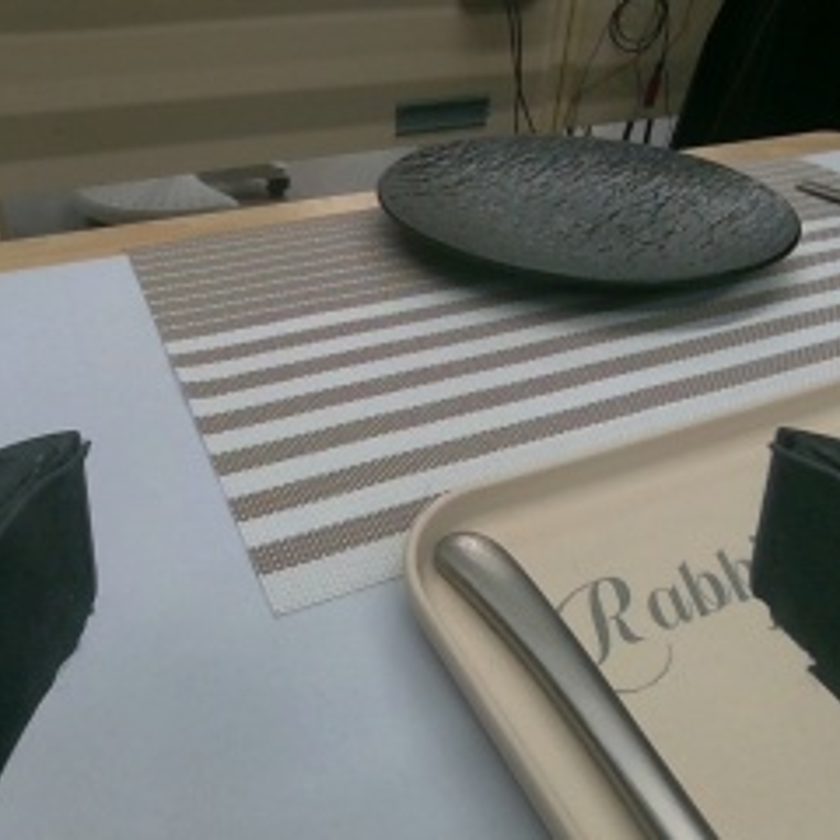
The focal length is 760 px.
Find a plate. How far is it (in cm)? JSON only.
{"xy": [610, 215], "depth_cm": 40.4}
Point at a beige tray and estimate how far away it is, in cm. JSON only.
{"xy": [631, 519], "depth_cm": 22.2}
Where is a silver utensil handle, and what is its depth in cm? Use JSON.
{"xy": [481, 568], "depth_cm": 19.8}
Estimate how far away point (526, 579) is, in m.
0.20
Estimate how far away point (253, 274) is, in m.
0.36
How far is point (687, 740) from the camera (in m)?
0.17
